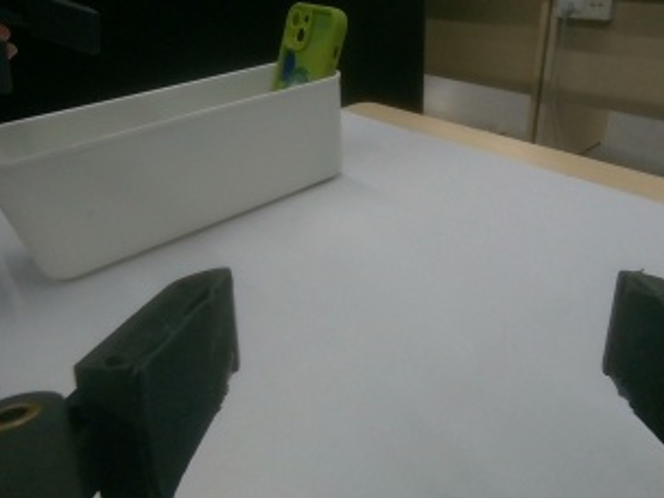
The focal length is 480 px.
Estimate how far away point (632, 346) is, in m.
0.09
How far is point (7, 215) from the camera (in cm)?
30.4
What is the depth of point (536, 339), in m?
0.27
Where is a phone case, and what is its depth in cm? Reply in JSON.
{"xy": [315, 27], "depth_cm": 41.9}
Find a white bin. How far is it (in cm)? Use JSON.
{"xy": [112, 175], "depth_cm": 32.3}
